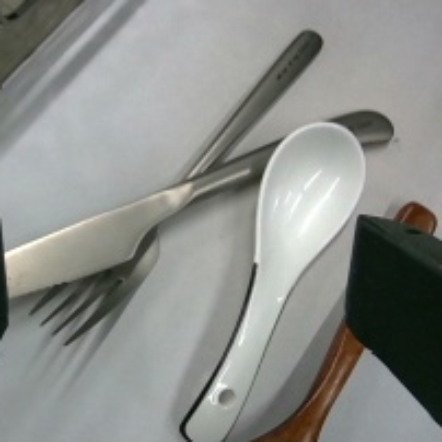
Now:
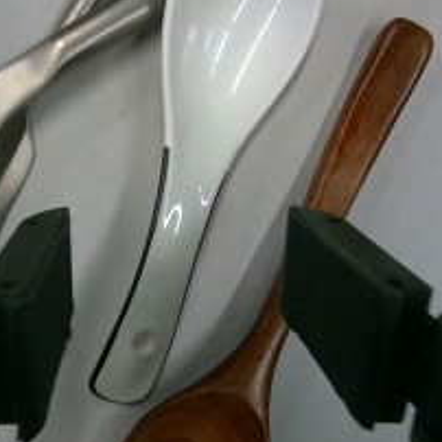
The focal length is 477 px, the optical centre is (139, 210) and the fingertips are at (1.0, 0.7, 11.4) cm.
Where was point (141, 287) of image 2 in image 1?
[230, 357]
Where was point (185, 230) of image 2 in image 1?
[263, 322]
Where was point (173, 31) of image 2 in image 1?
[268, 187]
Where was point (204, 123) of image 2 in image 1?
[281, 251]
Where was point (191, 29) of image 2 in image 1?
[278, 188]
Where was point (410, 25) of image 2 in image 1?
[421, 207]
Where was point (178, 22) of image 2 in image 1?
[271, 181]
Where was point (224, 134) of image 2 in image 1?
[293, 261]
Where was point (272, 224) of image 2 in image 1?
[319, 330]
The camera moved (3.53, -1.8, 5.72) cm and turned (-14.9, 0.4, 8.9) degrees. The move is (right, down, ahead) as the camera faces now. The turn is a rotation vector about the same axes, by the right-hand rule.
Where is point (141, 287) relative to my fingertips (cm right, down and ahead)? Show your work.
Same point in image 1: (230, 357)
Lens distortion: small
Without the rotation = (230, 357) rotated by (14.9, -0.4, -8.9) degrees = (234, 214)
Parallax in x = 234 - 141 = 93 px
Pixels from centre = 234 - 139 = 95 px
Depth = (focal length · move right - pixels from centre · move ahead) / parallax = (477 · 3.53 - 95 · 5.72) / 93 = (1683.81 - 543.4) / 93 = 1140.41 / 93 = 12.3 cm
Right of the camera = (x - centre x) · depth / focal length = (141 - 139) · 12.3 / 477 = 0.1 cm
Down from the camera = (y - centre y) · depth / focal length = (287 - 210) · 12.3 / 477 = 2.0 cm
Offset = (right, down, depth) - fingertips = (0.1, 2.0, 12.3) - (1.0, 0.7, 11.4) = (-0.9, 1.3, 0.9) cm
If I closed now, would that point be between the fingertips? maybe
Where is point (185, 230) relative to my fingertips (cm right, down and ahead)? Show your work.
Same point in image 1: (263, 322)
Lens distortion: small
Without the rotation = (263, 322) rotated by (14.9, -0.4, -8.9) degrees = (263, 177)
Parallax in x = 263 - 185 = 78 px
Pixels from centre = 263 - 139 = 124 px
Depth = (focal length · move right - pixels from centre · move ahead) / parallax = (477 · 3.53 - 124 · 5.72) / 78 = (1683.81 - 709.28) / 78 = 974.53 / 78 = 12.5 cm
Right of the camera = (x - centre x) · depth / focal length = (185 - 139) · 12.5 / 477 = 1.2 cm
Down from the camera = (y - centre y) · depth / focal length = (230 - 210) · 12.5 / 477 = 0.5 cm
Offset = (right, down, depth) - fingertips = (1.2, 0.5, 12.5) - (1.0, 0.7, 11.4) = (0.2, -0.2, 1.1) cm
If I closed now, would that point be between the fingertips? maybe
